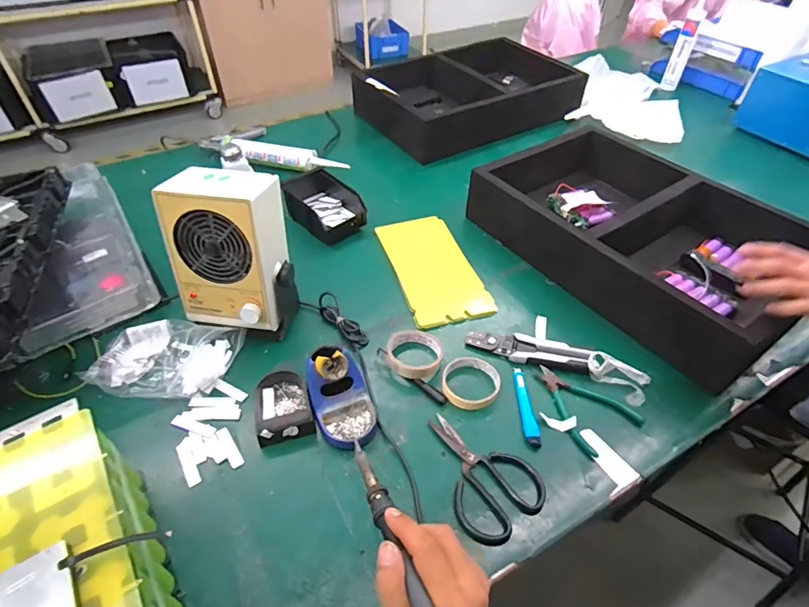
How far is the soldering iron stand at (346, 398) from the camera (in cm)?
63.9
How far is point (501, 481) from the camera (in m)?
0.583
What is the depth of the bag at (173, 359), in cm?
70.3
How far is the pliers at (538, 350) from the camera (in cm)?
72.7
